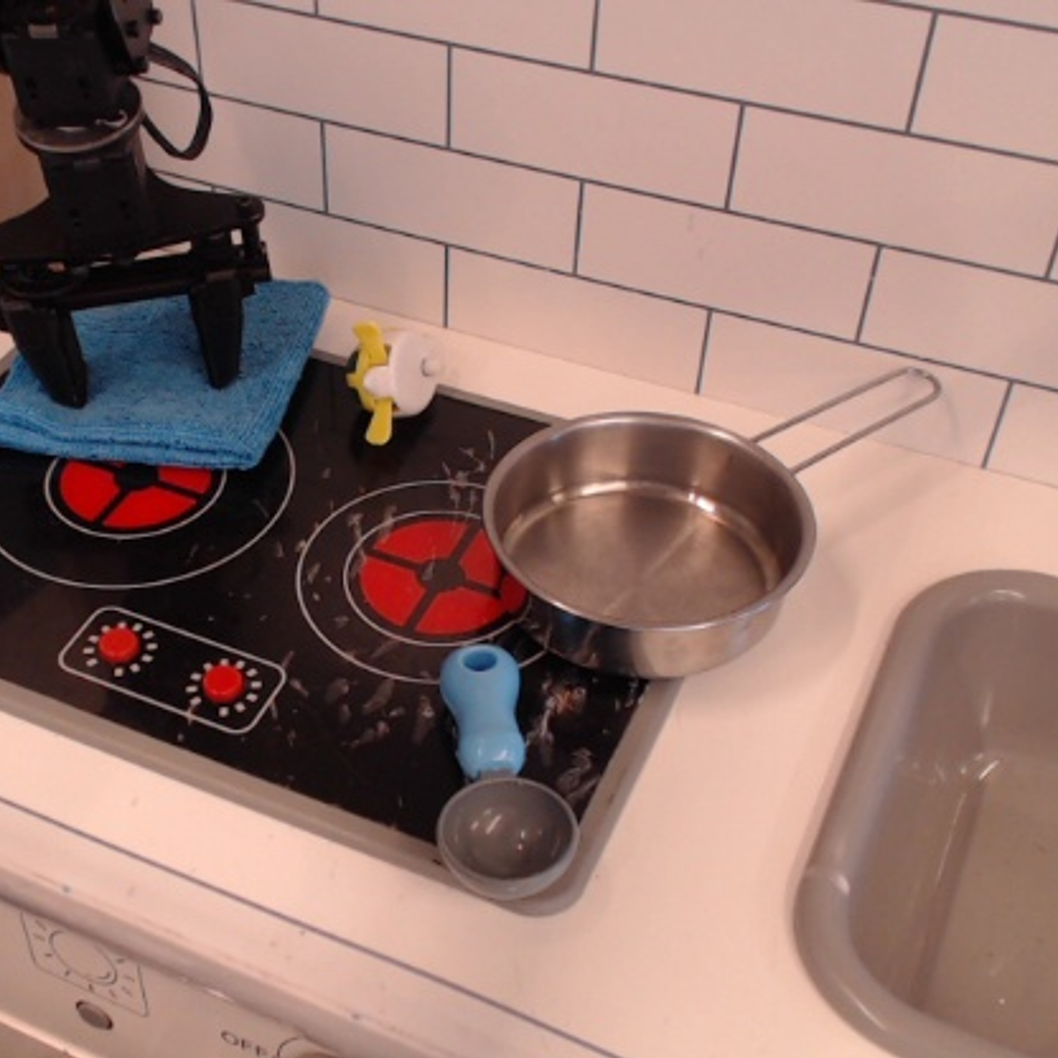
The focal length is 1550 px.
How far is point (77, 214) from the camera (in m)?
0.49
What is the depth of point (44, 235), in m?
0.51
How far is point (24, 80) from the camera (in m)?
0.46
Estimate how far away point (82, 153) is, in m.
0.47
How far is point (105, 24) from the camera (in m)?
0.46
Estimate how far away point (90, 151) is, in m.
0.47
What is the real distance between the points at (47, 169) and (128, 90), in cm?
3.5
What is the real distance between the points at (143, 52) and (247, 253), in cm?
7.9
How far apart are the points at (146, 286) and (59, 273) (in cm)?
3.0
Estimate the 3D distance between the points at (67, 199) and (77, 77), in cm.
4.4
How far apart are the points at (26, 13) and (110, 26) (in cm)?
2.4
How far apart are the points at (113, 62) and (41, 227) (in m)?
0.07
